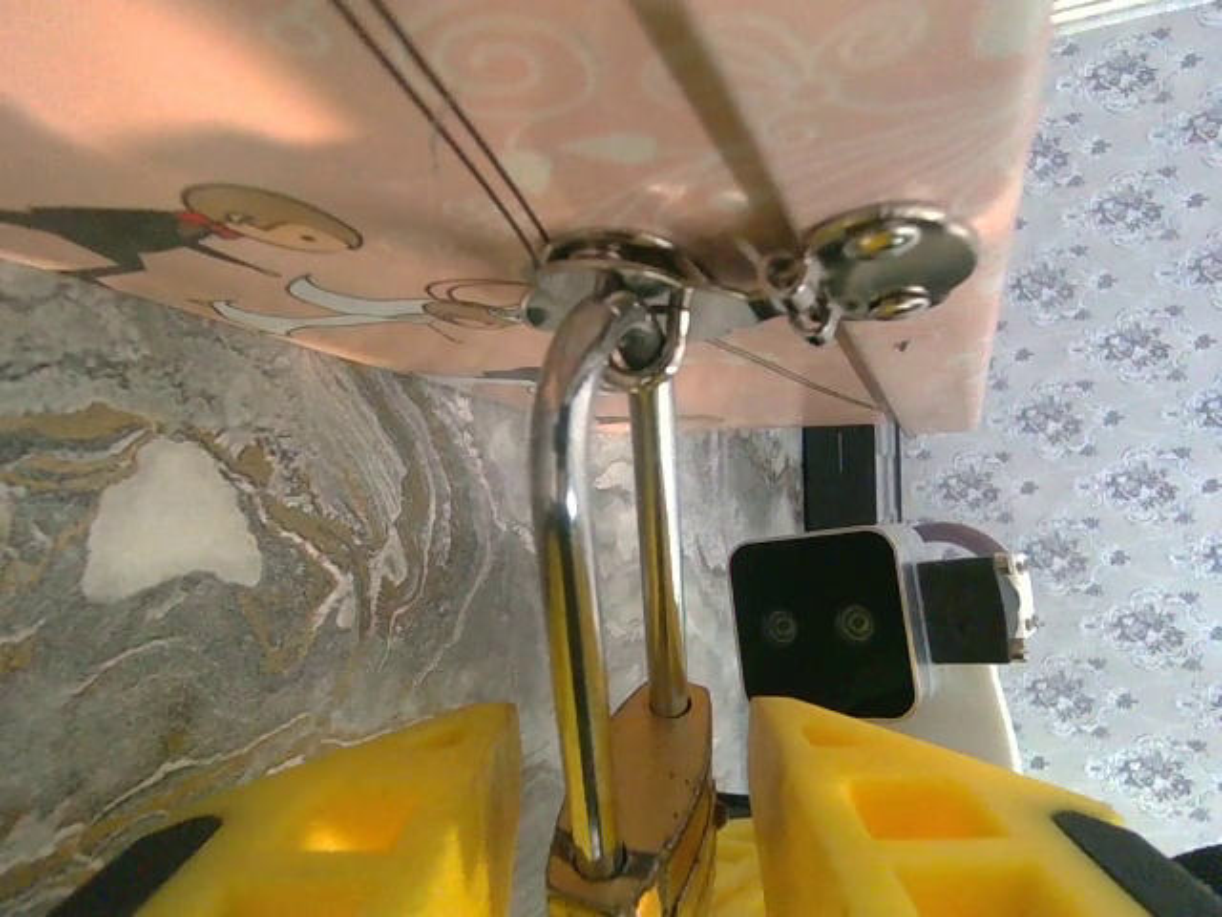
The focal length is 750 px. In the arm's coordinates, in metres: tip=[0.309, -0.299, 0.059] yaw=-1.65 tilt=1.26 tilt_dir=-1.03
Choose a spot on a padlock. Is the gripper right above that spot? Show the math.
Padlock: at (638, 772)
Spot straight below the gripper: (357, 715)
Error right in the image ≈ 0.008 m
Error up in the image ≈ -0.006 m
Image right, in the arm's axes = (cos(yaw), sin(yaw)) = (cos(-1.65), sin(-1.65)) = (-0.079, -0.997)
Image up, in the arm's axes = (-sin(yaw), cos(yaw)) = (0.997, -0.079)
Move = error right * image right + error up * image up = 0.008 * (-0.079, -0.997) + (-0.006) * (0.997, -0.079) = (-0.007, -0.008) m
New position = tip + move = (0.309, -0.299) + (-0.007, -0.008) = (0.302, -0.307) m
Length of the move = sqrt((-0.007)^2 + (-0.008)^2) = 0.011 m
Lined up (within 0.02 m)? 0.011 < 0.02, so yes
